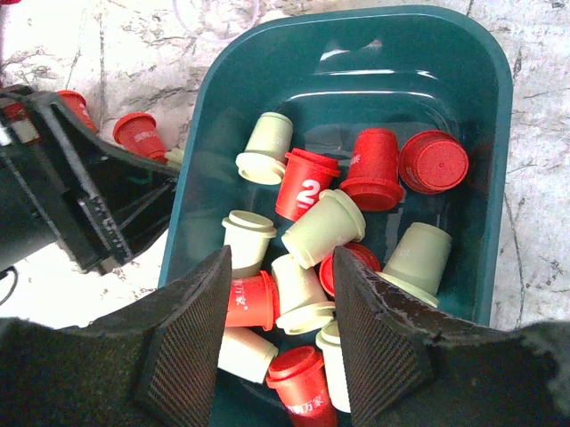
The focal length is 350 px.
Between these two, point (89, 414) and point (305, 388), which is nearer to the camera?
point (89, 414)

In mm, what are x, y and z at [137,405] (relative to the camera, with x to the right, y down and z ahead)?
(-27, 34, 62)

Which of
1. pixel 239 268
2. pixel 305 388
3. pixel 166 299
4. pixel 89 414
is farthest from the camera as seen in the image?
pixel 239 268

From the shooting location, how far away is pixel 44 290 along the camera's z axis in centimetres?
32.7

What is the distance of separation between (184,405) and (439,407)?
57mm

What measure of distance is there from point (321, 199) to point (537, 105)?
13.7cm

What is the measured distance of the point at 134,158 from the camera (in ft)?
0.67

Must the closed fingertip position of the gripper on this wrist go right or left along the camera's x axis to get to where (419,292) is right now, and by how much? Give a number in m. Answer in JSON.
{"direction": "right", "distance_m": 0.072}

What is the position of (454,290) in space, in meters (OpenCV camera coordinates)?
(0.089, 0.040, 0.185)

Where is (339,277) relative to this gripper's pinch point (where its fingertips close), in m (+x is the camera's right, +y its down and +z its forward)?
(0.025, 0.004, -0.024)

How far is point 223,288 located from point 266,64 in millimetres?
156

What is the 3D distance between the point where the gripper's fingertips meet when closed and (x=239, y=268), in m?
0.08

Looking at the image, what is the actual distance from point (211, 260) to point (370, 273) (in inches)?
2.19

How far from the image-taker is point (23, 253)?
18.0cm

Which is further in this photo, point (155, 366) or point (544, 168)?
point (544, 168)

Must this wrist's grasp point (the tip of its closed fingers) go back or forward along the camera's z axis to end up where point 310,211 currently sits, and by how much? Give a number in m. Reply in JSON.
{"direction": "forward", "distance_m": 0.058}

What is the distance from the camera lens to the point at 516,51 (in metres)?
0.21

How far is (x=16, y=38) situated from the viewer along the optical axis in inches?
16.15

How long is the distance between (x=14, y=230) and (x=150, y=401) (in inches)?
5.99

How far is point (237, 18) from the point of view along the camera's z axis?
29.1 centimetres

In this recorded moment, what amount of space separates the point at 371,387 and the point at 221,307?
6.2cm

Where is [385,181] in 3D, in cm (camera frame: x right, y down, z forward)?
(5.4, -1.9, 19.1)

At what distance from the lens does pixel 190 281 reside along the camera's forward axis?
0.10m

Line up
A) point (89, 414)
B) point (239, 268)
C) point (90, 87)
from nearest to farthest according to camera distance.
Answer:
point (89, 414) < point (239, 268) < point (90, 87)

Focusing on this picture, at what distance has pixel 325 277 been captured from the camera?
19.0 centimetres

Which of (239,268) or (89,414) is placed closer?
(89,414)

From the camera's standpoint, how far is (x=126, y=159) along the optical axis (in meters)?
0.20
